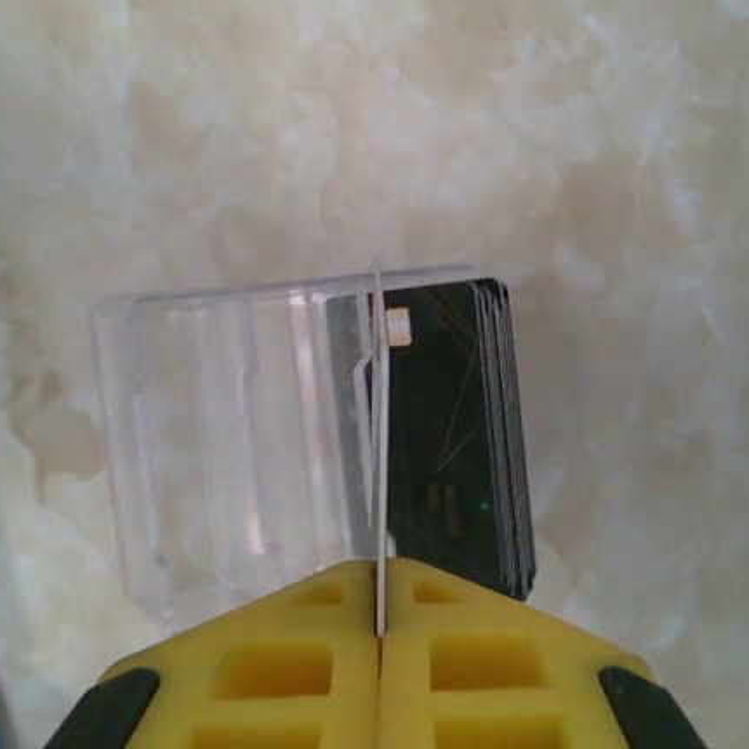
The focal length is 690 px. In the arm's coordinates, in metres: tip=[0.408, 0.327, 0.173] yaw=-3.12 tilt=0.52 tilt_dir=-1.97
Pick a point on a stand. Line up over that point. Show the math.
Stand: pixel (230, 437)
Going straight down, the gripper lands at: (270, 445)
Offset right in the image ≈ -0.014 m
Offset up in the image ≈ 0.004 m
Image right, in the arm's axes = (cos(yaw), sin(yaw)) = (cos(-3.12), sin(-3.12)) = (-1.000, -0.022)
Image up, in the arm's axes = (-sin(yaw), cos(yaw)) = (0.022, -1.000)
Move = offset right * image right + offset up * image up = -0.014 * (-1.000, -0.022) + 0.004 * (0.022, -1.000) = (0.014, -0.004) m
Target = tip + move = (0.408, 0.327) + (0.014, -0.004) = (0.422, 0.323) m
Length of the move = sqrt(0.014^2 + (-0.004)^2) = 0.015 m
Lined up to begin with (within 0.02 m)? 0.015 < 0.02, so yes
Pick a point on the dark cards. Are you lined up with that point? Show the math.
Dark cards: pixel (459, 437)
Going straight down, the gripper lands at: (270, 445)
Offset right in the image ≈ 0.048 m
Offset up in the image ≈ 0.010 m
Image right, in the arm's axes = (cos(yaw), sin(yaw)) = (cos(-3.12), sin(-3.12)) = (-1.000, -0.022)
Image up, in the arm's axes = (-sin(yaw), cos(yaw)) = (0.022, -1.000)
Move = offset right * image right + offset up * image up = 0.048 * (-1.000, -0.022) + 0.010 * (0.022, -1.000) = (-0.048, -0.011) m
Target = tip + move = (0.408, 0.327) + (-0.048, -0.011) = (0.360, 0.316) m
Length of the move = sqrt((-0.048)^2 + (-0.011)^2) = 0.049 m
Lined up (within 0.02 m)? 0.049 >= 0.02, so no
